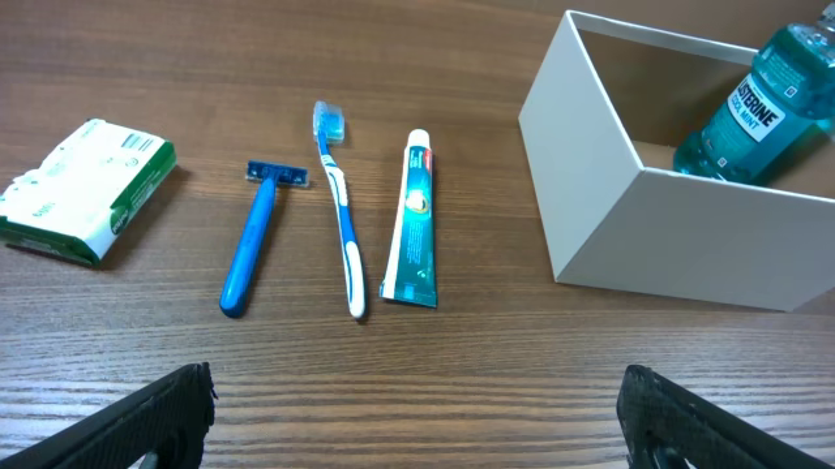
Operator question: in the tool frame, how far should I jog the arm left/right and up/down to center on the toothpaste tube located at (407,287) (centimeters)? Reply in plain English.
The sideways and vertical offset from the gripper's axis to the toothpaste tube located at (407,287) is 0.6 centimeters to the left and 6.7 centimeters down.
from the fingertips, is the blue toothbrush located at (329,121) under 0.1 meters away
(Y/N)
N
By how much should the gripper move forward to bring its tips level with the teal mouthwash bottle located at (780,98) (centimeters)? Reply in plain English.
Ignoring sideways offset, the teal mouthwash bottle located at (780,98) is ahead of the fingertips along the gripper's axis by 23.2 centimeters.
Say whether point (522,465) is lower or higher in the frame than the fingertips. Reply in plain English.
In the frame, point (522,465) appears lower than the fingertips.
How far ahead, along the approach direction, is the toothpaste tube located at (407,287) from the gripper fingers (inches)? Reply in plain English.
Along the gripper's pointing direction, the toothpaste tube located at (407,287) lies ahead of the fingertips by 5.6 inches.
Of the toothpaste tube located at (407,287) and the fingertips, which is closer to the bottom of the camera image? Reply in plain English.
The fingertips are closer to the bottom edge than the toothpaste tube located at (407,287).
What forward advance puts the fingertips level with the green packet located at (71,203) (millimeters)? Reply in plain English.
The green packet located at (71,203) lies ahead of the gripper tips, along the gripper axis, by 138 millimeters.
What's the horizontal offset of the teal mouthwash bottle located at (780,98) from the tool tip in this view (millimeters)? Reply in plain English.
Measured left/right from the fingertips, the teal mouthwash bottle located at (780,98) sits 251 millimeters to the right.
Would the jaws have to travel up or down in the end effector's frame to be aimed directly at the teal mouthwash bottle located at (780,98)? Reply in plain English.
In the gripper's own frame, the vertical direction toward the teal mouthwash bottle located at (780,98) is up.
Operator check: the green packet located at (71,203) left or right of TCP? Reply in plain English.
The side of the gripper that the green packet located at (71,203) is on is the left.
